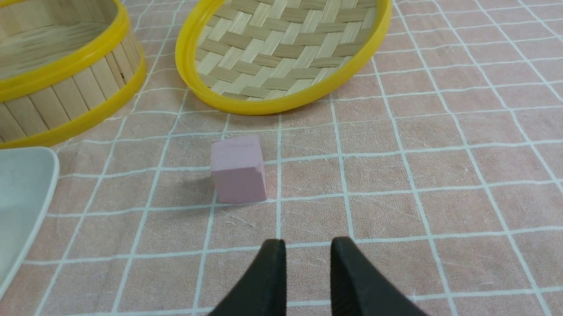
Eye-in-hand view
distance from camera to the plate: 0.31 m
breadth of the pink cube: 0.04 m
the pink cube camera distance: 0.26 m
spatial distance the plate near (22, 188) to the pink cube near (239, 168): 0.18 m
